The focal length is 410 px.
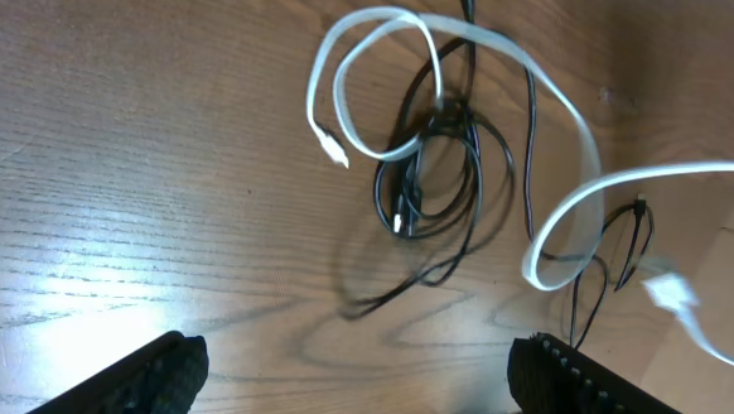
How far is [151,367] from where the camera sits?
7.7cm

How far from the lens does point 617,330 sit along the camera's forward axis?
0.661 metres

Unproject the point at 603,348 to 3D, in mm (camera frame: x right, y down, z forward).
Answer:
(380, 228, 657)

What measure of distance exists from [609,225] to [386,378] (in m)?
0.343

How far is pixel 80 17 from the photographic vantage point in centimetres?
18.3

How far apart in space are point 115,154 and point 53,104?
3.4 cm

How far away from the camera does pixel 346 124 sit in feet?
0.901

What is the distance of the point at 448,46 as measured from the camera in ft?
0.970

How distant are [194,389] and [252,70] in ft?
0.599

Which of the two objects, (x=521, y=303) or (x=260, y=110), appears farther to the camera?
(x=521, y=303)

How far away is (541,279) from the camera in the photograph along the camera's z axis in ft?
1.568

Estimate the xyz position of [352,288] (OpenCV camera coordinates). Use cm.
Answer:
(-1.2, 6.6, 33.0)

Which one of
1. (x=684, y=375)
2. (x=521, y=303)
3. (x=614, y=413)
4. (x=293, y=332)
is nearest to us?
(x=614, y=413)

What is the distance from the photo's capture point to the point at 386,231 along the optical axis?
328mm

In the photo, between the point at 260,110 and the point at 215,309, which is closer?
the point at 260,110

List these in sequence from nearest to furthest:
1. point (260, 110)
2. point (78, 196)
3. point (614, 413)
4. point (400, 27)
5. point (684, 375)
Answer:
point (614, 413) → point (78, 196) → point (260, 110) → point (400, 27) → point (684, 375)

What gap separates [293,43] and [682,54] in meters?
0.466

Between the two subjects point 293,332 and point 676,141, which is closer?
point 293,332

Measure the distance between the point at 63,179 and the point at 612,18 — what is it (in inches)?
17.61

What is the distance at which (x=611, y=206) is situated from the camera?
1.649 feet

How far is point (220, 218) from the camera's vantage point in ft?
0.826

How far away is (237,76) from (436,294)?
264 mm

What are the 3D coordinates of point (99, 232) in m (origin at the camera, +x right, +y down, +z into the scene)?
(-0.146, 0.014, 0.219)
